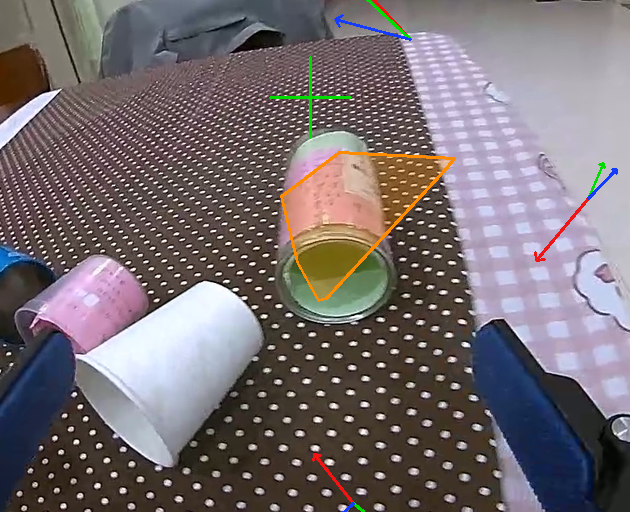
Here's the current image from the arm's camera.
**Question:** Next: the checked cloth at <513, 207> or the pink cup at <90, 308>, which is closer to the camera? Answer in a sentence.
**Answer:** Of the checked cloth at <513, 207> and the pink cup at <90, 308>, the shallower in depth is the pink cup.

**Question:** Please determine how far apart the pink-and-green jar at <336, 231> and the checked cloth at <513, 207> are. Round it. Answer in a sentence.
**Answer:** The pink-and-green jar at <336, 231> and the checked cloth at <513, 207> sit about 17 centimetres from each other.

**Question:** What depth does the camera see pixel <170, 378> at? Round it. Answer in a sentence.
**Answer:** The scene depth at pixel <170, 378> is 22 centimetres.

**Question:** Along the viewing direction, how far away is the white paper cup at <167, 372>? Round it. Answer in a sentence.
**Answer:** Looking through the camera, the white paper cup at <167, 372> is about 22 centimetres away.

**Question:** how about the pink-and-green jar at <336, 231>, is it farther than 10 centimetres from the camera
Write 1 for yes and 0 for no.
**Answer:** 1

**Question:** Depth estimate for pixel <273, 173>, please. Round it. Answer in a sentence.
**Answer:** From the viewpoint of this photo, pixel <273, 173> is 45 centimetres away.

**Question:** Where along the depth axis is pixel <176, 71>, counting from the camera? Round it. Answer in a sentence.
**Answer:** The distance from the camera to pixel <176, 71> is 73 centimetres.

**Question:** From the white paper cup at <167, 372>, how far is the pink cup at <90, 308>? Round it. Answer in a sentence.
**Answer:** In the real scene, the white paper cup at <167, 372> and the pink cup at <90, 308> are separated by 8 centimetres, point to point.

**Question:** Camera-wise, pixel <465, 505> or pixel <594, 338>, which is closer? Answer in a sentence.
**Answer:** Between pixel <465, 505> and pixel <594, 338>, the lens is nearest to pixel <465, 505>.

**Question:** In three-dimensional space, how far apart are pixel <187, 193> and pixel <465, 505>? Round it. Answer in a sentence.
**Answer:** distance from pixel <187, 193> to pixel <465, 505> is roughly 35 centimetres

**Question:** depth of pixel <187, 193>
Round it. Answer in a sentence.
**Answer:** The camera sees pixel <187, 193> at a depth of 45 centimetres.

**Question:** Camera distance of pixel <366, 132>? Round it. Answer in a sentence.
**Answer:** From the lens, pixel <366, 132> is about 48 centimetres away.

